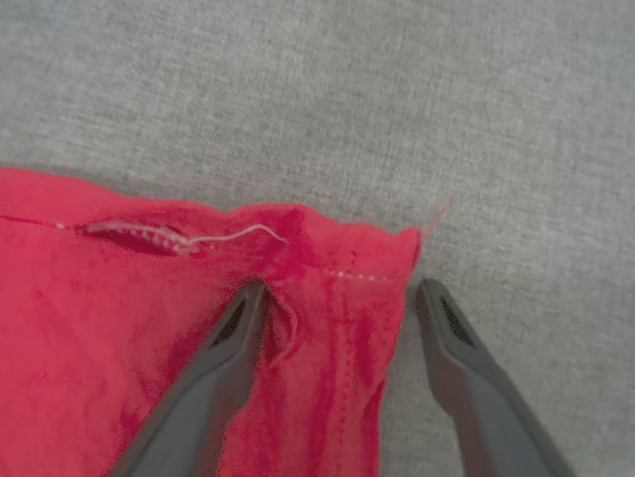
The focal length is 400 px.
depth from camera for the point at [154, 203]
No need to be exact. About 0.11 meters
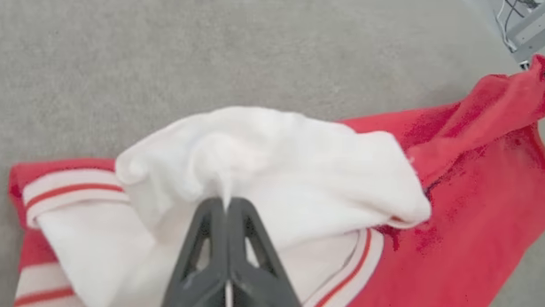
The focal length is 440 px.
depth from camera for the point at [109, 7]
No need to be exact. About 0.27 meters
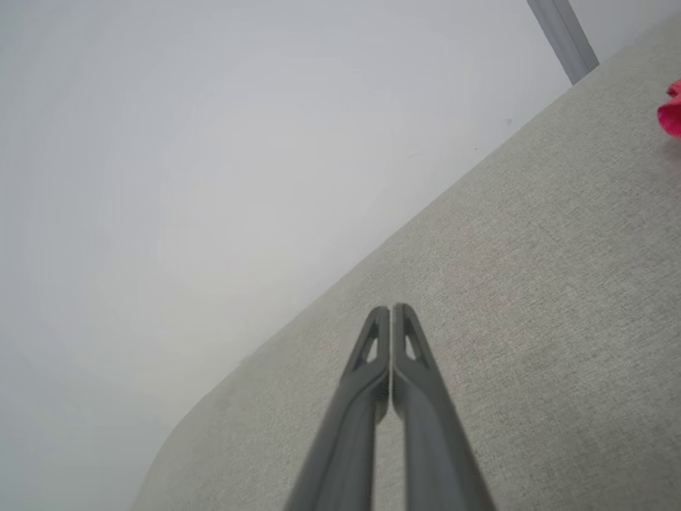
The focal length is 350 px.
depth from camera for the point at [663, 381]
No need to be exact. About 0.14 meters
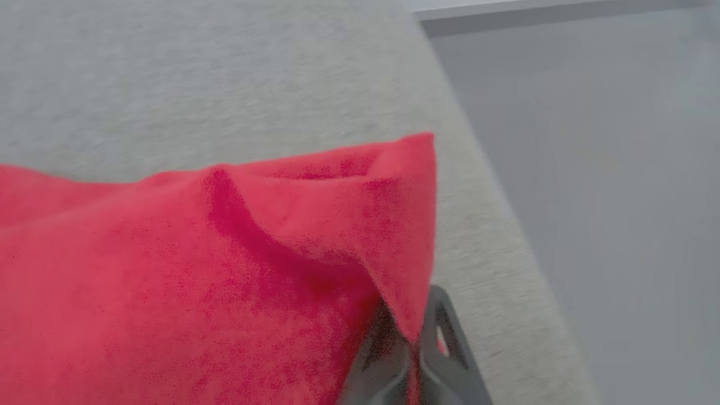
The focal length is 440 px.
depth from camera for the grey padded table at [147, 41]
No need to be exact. About 0.26 meters
